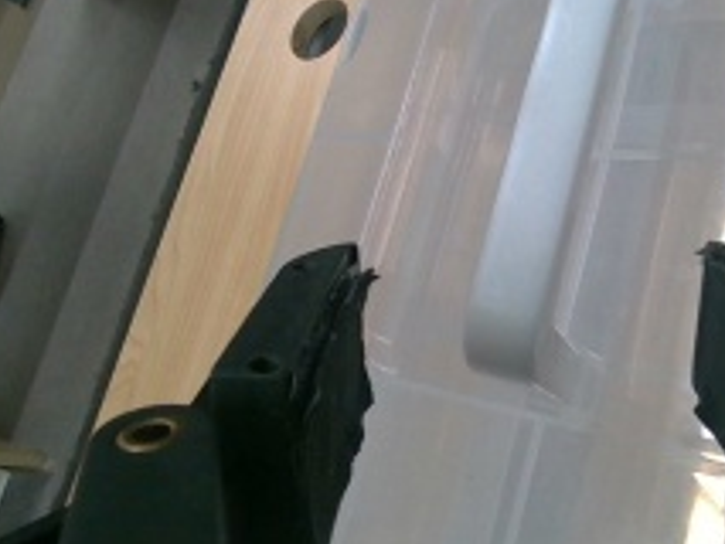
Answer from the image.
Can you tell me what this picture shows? A black gripper with ragged-edged fingers is in front of a clear plastic surface with a silvery-grey handle, beside a light wooden board with a hole in it.
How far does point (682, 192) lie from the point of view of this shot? 32.9 centimeters
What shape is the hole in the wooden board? The hole is round.
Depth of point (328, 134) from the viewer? 47.9 centimeters
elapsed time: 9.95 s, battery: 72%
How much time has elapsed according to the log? 9.95 s
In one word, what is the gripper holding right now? Nothing
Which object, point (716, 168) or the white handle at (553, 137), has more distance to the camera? Point (716, 168)
